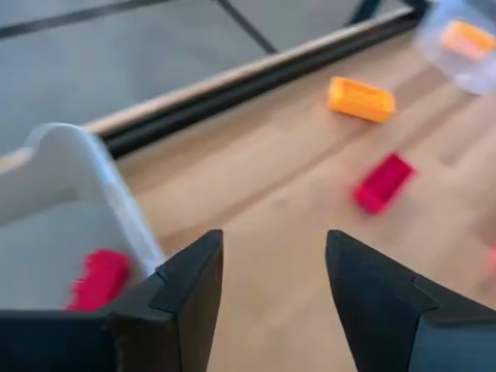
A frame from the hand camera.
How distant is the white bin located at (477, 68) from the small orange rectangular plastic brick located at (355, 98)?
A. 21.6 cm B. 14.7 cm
A

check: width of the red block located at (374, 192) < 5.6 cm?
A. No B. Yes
B

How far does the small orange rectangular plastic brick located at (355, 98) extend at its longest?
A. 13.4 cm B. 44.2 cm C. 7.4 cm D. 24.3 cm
C

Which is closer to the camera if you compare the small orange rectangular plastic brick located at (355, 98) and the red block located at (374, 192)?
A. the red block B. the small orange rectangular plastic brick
A

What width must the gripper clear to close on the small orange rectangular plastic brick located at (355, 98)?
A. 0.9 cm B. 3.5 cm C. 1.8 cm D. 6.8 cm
B

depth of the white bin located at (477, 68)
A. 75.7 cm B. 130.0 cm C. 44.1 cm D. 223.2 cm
C

